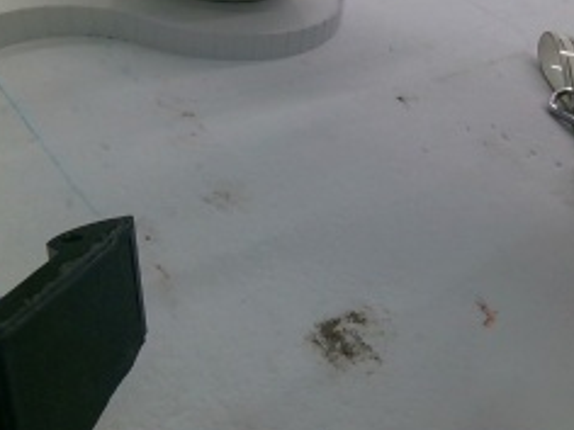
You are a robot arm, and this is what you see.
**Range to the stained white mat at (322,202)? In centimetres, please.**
I'd say 21.6cm.

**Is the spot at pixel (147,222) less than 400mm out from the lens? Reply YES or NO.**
YES

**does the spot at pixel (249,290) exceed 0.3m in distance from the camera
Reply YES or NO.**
NO

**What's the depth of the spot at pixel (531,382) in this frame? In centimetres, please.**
Close to 17.0cm.

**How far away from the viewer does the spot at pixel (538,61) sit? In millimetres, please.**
That's 351mm.

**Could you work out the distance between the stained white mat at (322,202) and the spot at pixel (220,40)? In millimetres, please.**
It's about 117mm.

